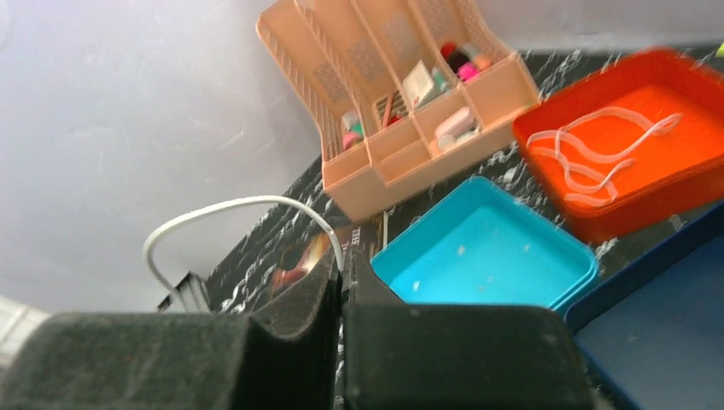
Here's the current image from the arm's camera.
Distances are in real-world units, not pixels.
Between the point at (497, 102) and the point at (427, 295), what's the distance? They're about 30.8 centimeters apart.
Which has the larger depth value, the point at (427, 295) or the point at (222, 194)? The point at (222, 194) is further.
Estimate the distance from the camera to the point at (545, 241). I'd estimate 41.0 centimeters.
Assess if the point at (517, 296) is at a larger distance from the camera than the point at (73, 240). no
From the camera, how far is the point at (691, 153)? I'd estimate 38.5 centimeters.
